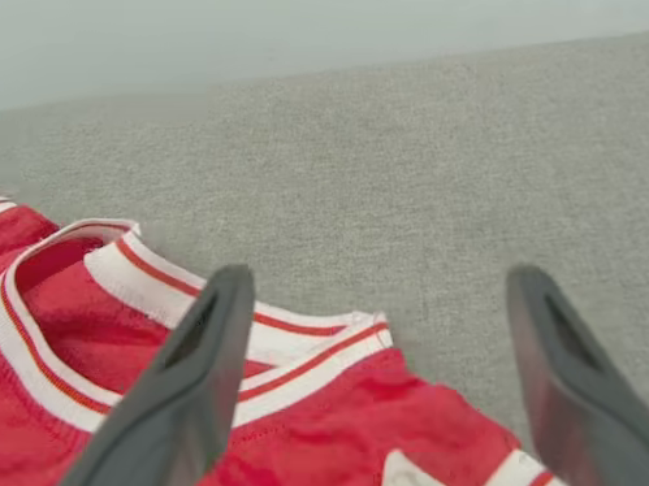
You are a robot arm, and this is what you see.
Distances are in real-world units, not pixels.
The distance of pixel (63, 443) from pixel (265, 447) is about seven centimetres.
The distance of pixel (90, 27) from pixel (550, 315) is about sixty centimetres.
The distance of pixel (20, 267) from pixel (376, 179) is about sixteen centimetres.
Judging by eye, pixel (265, 447) is twenty-one centimetres from the camera.
Pixel (550, 315) appears at a camera distance of nine centimetres.
The nearer to the camera, of pixel (376, 179) and pixel (90, 27), is pixel (376, 179).
